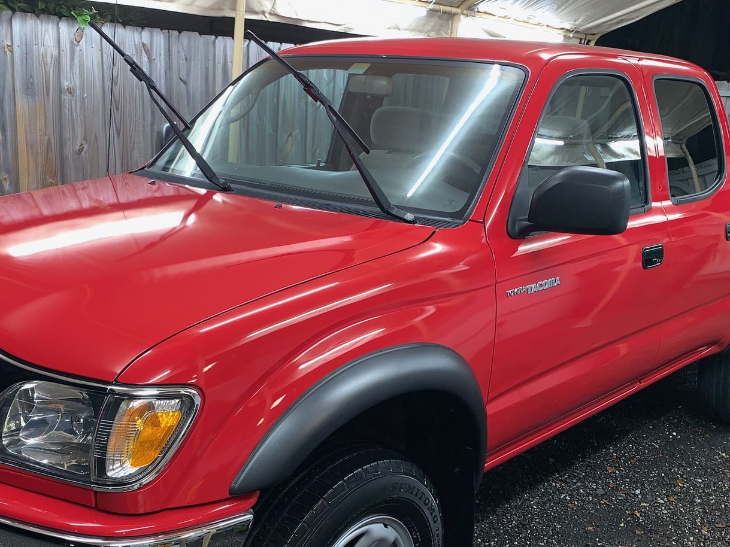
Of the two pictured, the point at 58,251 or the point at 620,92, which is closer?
the point at 58,251

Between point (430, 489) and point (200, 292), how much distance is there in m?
0.93

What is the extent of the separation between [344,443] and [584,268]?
4.24ft

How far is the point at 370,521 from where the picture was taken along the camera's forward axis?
229 centimetres

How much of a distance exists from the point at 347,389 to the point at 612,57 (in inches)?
84.5

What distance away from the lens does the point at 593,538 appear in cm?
364

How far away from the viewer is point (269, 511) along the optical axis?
2066 millimetres

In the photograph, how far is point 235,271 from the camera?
2211mm

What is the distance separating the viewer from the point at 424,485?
243cm

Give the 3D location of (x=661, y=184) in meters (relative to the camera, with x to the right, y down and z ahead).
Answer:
(1.26, -0.38, 3.70)

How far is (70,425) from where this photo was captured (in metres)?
1.85

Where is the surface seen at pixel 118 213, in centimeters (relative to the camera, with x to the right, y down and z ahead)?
(-80, -19, 269)

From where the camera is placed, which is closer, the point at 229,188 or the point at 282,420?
the point at 282,420

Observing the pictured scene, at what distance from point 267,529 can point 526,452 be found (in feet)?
8.83

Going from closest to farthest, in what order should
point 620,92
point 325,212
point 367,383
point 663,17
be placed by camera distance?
point 367,383, point 325,212, point 620,92, point 663,17

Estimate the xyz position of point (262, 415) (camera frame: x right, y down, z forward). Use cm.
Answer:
(-24, 34, 198)

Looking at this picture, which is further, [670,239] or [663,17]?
[663,17]

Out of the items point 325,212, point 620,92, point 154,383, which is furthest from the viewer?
point 620,92

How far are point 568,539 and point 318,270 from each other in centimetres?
203

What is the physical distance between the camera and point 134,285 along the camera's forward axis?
81.9 inches

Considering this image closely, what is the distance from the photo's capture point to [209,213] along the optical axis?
2.75 meters

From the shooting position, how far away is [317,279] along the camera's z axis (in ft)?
7.31

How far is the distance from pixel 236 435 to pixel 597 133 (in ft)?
7.36
